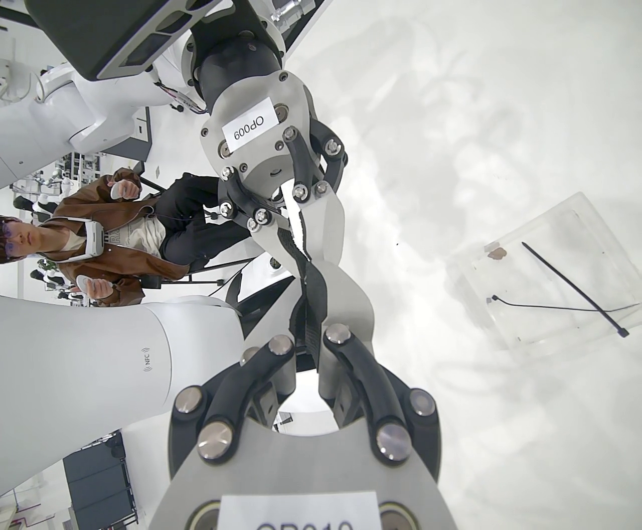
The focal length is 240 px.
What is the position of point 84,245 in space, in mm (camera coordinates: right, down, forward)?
(-896, -60, 890)

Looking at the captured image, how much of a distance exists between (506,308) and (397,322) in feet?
0.356

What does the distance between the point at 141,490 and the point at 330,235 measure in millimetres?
4253

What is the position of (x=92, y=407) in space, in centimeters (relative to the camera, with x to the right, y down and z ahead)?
(-31.4, 20.6, 31.7)

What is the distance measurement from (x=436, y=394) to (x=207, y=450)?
0.893 ft

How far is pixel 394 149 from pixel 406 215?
0.079m

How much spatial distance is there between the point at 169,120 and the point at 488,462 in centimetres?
281.1

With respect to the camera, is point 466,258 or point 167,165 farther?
point 167,165

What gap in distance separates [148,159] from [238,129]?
2999 millimetres

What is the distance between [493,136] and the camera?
21.2 cm

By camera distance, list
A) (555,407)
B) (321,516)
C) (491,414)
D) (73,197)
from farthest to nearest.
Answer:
(73,197) → (491,414) → (555,407) → (321,516)

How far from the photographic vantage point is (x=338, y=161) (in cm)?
14.3

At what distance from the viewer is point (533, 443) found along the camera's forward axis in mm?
196

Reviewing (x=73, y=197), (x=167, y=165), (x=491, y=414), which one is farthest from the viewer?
(x=167, y=165)

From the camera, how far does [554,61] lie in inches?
6.92

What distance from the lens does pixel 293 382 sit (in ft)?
0.277

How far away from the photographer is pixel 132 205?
41.35 inches

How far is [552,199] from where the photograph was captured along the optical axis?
18.6 centimetres

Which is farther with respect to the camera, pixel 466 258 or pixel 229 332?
pixel 229 332

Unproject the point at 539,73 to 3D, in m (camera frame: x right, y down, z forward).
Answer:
(0.194, -0.163, 0.185)

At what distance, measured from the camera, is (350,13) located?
30.2 cm

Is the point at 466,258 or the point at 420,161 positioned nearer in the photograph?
the point at 466,258

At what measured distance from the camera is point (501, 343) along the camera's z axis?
0.703 feet
